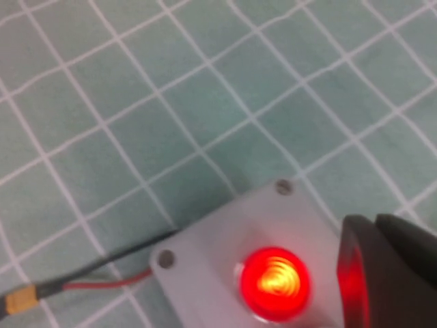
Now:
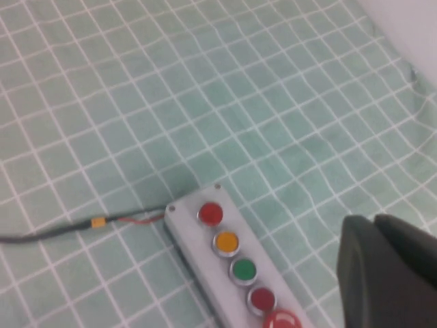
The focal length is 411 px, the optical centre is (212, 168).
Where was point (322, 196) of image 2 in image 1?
out of view
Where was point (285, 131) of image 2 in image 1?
[412, 62]
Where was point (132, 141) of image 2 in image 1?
[90, 119]
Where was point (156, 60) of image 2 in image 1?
out of view
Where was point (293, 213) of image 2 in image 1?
out of view
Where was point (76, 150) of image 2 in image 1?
out of view
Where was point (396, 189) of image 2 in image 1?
out of view
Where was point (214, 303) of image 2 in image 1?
out of view
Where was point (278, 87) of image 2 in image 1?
out of view
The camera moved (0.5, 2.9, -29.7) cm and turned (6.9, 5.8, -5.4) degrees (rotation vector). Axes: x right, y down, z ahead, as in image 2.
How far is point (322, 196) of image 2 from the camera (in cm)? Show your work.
In image 1: out of view, so can't triangulate
Estimated depth ≈ 55.4 cm
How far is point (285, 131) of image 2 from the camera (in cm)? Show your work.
In image 1: (412, 62)
Lens distortion: small
With the camera's turn undone = (412, 62) rotated by (-6.9, -5.8, 5.4) degrees = (366, 133)
Disparity in x = 366 - 285 = 81 px
Pixels from centre = 366 - 212 = 154 px
Depth = (focal length * move right - pixels from centre * move ahead) / disparity = (411 * 0.5 - 154 * (-29.7)) / 81 = (205.5 - (-4573.8)) / 81 = 4779.3 / 81 = 59.0 cm
